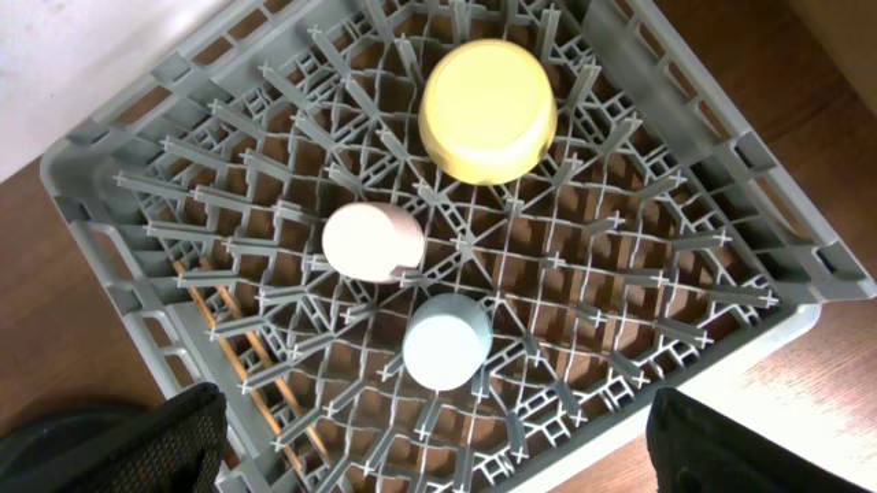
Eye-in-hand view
What's the minimum gripper opening that fits around the yellow bowl at <488, 110> (centimetres)? Round it. 11cm
I need the actual distance from the light-blue cup at <448, 336> to the yellow bowl at <488, 110>, not the on-screen one. I need it in centimetres. Round it. 18cm
